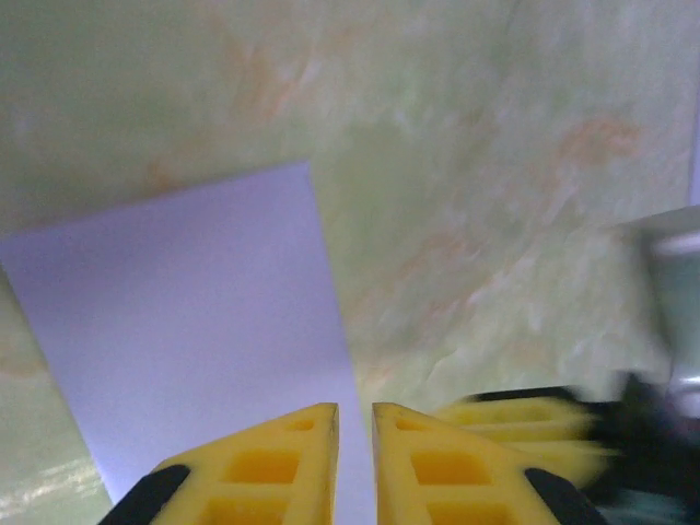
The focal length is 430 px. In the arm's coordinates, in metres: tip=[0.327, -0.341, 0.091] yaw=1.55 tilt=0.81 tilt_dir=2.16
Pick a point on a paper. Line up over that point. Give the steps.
Paper: pixel (197, 295)
Spot straight below the gripper: (221, 332)
Gap right in the picture ~ -0.008 m
Gap up in the picture ~ 0.014 m
Picture right, in the arm's axes = (cos(yaw), sin(yaw)) = (cos(1.55), sin(1.55)) = (0.021, 1.000)
Picture up, in the arm's axes = (-sin(yaw), cos(yaw)) = (-1.000, 0.021)
Move = gap right * picture right + gap up * picture up = -0.008 * (0.021, 1.000) + 0.014 * (-1.000, 0.021) = (-0.014, -0.008) m
New position = tip + move = (0.327, -0.341) + (-0.014, -0.008) = (0.313, -0.349) m
Distance to move = sqrt((-0.014)**2 + (-0.008)**2) = 0.016 m
Lined up before moving (within 0.02 m)? 0.016 < 0.02, so yes
